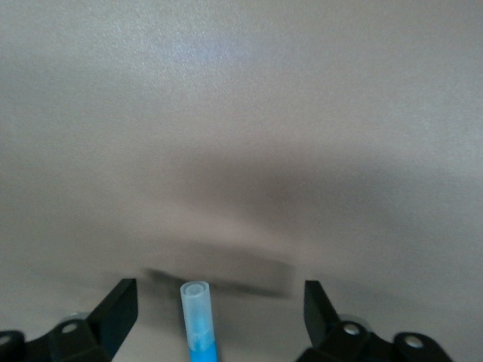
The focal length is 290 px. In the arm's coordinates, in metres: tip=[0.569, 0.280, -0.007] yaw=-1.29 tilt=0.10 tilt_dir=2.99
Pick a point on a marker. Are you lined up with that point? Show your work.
Marker: pixel (195, 292)
Where the gripper would land: (224, 288)
Offset right in the image ~ -0.015 m
Offset up in the image ~ 0.001 m
Image right, in the arm's axes = (cos(yaw), sin(yaw)) = (cos(-1.29), sin(-1.29)) = (0.277, -0.961)
Image up, in the arm's axes = (-sin(yaw), cos(yaw)) = (0.961, 0.277)
Move = offset right * image right + offset up * image up = -0.015 * (0.277, -0.961) + 0.001 * (0.961, 0.277) = (-0.003, 0.015) m
New position = tip + move = (0.569, 0.280) + (-0.003, 0.015) = (0.566, 0.295) m
Distance to move = sqrt((-0.003)**2 + 0.015**2) = 0.015 m
Lined up (within 0.02 m)? 0.015 < 0.02, so yes
